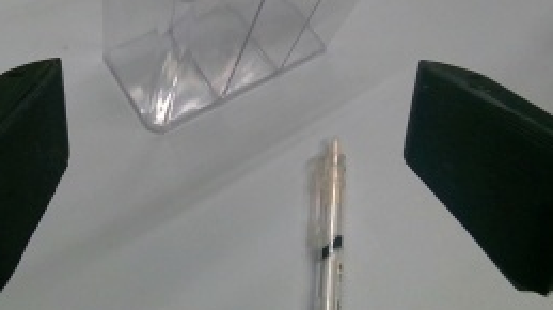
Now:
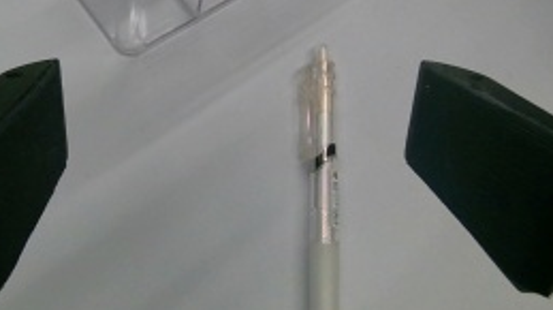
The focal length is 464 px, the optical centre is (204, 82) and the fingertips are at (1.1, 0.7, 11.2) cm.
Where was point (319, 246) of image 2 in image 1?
out of view
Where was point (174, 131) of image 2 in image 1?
[192, 209]
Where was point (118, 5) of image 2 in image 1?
[150, 82]
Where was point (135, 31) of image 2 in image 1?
[163, 108]
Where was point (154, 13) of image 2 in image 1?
[182, 93]
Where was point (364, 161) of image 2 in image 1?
[368, 251]
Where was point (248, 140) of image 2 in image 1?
[261, 223]
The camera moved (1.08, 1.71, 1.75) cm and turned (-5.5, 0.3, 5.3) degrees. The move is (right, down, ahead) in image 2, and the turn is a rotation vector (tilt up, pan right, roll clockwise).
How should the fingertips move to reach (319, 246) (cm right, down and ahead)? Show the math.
In image 1: out of view, so can't triangulate
Depth ≈ 18.8 cm
Right of the camera = (x − centre x) × depth / focal length = (319 − 204) × 18.8 / 464 = 4.7 cm
Down from the camera = (y − centre y) × depth / focal length = (246 − 82) × 18.8 / 464 = 6.6 cm
Offset = (right, down, depth) − fingertips = (4.7, 6.6, 18.8) − (1.1, 0.7, 11.2) = (3.6, 5.9, 7.6) cm
Between the fingers? no
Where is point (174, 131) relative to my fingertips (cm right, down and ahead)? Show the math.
In image 1: (192, 209)
Lens distortion: small
With the camera's turn undone = (192, 209) rotated by (5.5, -0.3, -5.3) degrees = (199, 163)
Shift in y = 163 − 131 = 32 px
Pixels from centre = 163 − 82 = 81 px
Depth = (focal length × move down − pixels from centre × move ahead) / shift = (464 × 1.71 − 81 × 1.75) / 32 = (793.44 − 141.75) / 32 = 651.69 / 32 = 20.4 cm
Right of the camera = (x − centre x) × depth / focal length = (174 − 204) × 20.4 / 464 = -1.3 cm
Down from the camera = (y − centre y) × depth / focal length = (131 − 82) × 20.4 / 464 = 2.2 cm
Offset = (right, down, depth) − fingertips = (-1.3, 2.2, 20.4) − (1.1, 0.7, 11.2) = (-2.4, 1.5, 9.2) cm
Between the fingers? no
